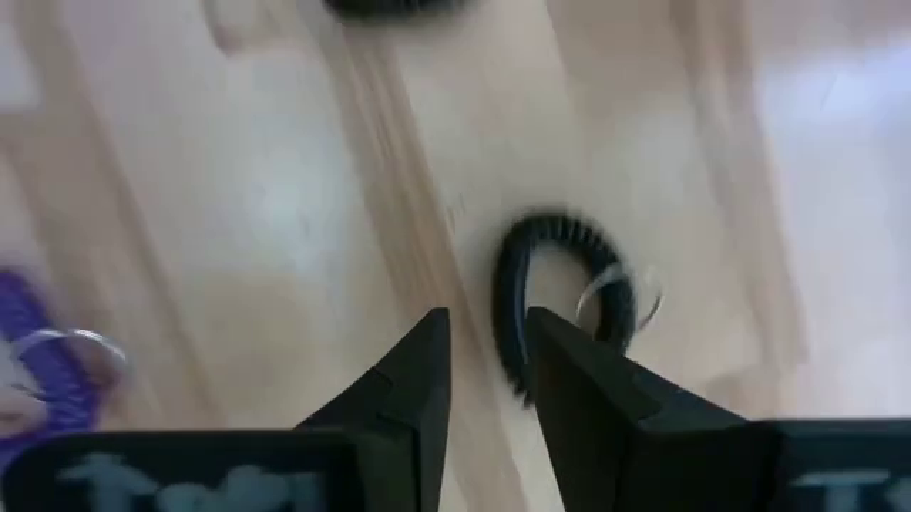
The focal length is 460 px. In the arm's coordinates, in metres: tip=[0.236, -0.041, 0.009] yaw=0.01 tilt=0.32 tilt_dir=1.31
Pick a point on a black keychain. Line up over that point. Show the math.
Black keychain: at (548, 286)
Where the gripper would land: (484, 318)
Gap right in the picture ~ 0.019 m
Gap up in the picture ~ 0.009 m
Picture right, in the arm's axes = (cos(yaw), sin(yaw)) = (cos(0.01), sin(0.01)) = (1.000, 0.010)
Picture up, in the arm's axes = (-sin(yaw), cos(yaw)) = (-0.010, 1.000)
Move = gap right * picture right + gap up * picture up = 0.019 * (1.000, 0.010) + 0.009 * (-0.010, 1.000) = (0.019, 0.009) m
New position = tip + move = (0.236, -0.041) + (0.019, 0.009) = (0.255, -0.032) m
Length of the move = sqrt(0.019**2 + 0.009**2) = 0.021 m
Lined up before the move (within 0.02 m)? 0.021 >= 0.02, so no
